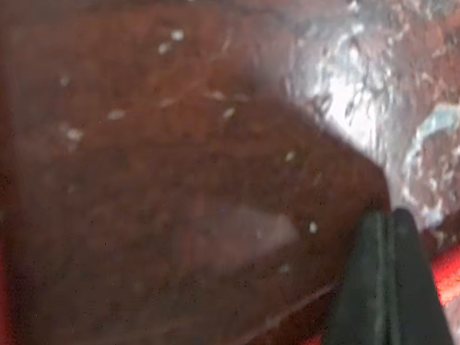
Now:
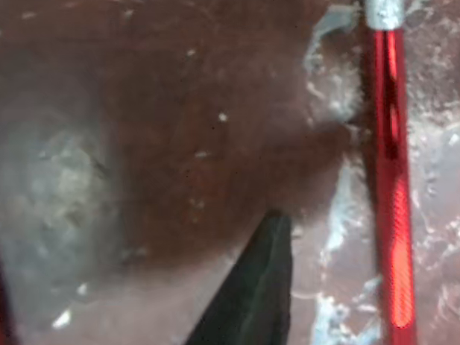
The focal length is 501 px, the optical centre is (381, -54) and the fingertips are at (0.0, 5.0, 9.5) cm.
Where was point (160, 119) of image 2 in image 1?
[246, 231]
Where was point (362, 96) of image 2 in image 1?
[453, 201]
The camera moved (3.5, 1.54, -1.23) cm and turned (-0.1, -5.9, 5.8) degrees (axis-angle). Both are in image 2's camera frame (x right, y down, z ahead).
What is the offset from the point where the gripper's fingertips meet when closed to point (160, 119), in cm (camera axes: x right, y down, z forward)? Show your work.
In image 1: (246, 231)
Lens distortion: small
With the camera's turn undone = (246, 231) rotated by (0.1, 5.9, -5.8) degrees = (329, 234)
Shift in x = 329 - 160 = 169 px
Pixels from centre = 329 - 381 = -52 px
Depth = (focal length × move right - pixels from centre × move ahead) / shift = (501 × 3.5 - (-52) × (-1.23)) / 169 = (1753.5 - 63.96) / 169 = 1689.54 / 169 = 10.0 cm
Right of the camera ≈ -4.4 cm
Down from the camera ≈ 3.2 cm
Offset = (right, down, depth) - fingertips = (-4.4, 3.2, 10.0) - (0.0, 5.0, 9.5) = (-4.4, -1.8, 0.5) cm
Would the fingertips close on that exact spot? maybe
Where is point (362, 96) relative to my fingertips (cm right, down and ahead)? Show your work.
In image 1: (453, 201)
Lens distortion: small
With the camera's turn undone = (453, 201) rotated by (0.1, 5.9, -5.8) degrees = (533, 194)
Shift in x = 533 - 362 = 171 px
Pixels from centre = 533 - 381 = 152 px
Depth = (focal length × move right - pixels from centre × move ahead) / shift = (501 × 3.5 - 152 × (-1.23)) / 171 = (1753.5 - (-186.96)) / 171 = 1940.46 / 171 = 11.3 cm
Right of the camera ≈ -0.4 cm
Down from the camera ≈ 3.2 cm
Offset = (right, down, depth) - fingertips = (-0.4, 3.2, 11.3) - (0.0, 5.0, 9.5) = (-0.4, -1.8, 1.8) cm
Would the fingertips close on that exact spot? no
